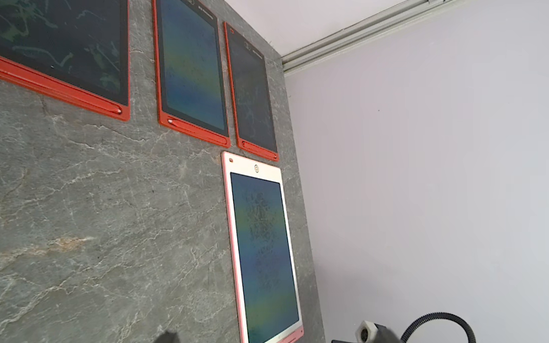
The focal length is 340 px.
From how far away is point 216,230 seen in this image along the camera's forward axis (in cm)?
45.4

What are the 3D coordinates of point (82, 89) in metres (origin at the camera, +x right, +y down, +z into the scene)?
(-0.182, -0.073, 0.315)

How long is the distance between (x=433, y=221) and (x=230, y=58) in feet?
1.645

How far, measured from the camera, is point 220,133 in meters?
0.505

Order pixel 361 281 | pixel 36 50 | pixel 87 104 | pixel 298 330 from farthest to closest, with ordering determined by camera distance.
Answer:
pixel 361 281
pixel 298 330
pixel 87 104
pixel 36 50

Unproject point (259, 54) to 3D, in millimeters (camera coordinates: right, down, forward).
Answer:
(-32, -228, 694)

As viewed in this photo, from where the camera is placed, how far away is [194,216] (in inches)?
16.59

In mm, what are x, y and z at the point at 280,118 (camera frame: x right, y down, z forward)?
(13, -109, 738)

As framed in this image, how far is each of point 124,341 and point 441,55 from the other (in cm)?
75.3

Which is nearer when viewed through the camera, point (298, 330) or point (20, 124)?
point (20, 124)

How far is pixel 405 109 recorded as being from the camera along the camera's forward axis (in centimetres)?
75.1

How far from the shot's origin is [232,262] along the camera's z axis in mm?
469

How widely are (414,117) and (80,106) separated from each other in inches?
25.56

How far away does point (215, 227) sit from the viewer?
45.3cm

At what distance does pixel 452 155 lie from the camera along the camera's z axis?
2.295 feet

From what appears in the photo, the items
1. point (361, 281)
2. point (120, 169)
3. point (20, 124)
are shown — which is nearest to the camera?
point (20, 124)

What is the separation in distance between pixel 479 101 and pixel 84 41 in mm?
702

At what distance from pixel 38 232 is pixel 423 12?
2.606 ft

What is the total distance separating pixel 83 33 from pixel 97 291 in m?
0.230

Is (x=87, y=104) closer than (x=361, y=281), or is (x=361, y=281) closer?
(x=87, y=104)

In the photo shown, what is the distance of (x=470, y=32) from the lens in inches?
27.99

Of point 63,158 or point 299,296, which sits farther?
point 299,296

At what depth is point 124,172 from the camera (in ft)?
1.118
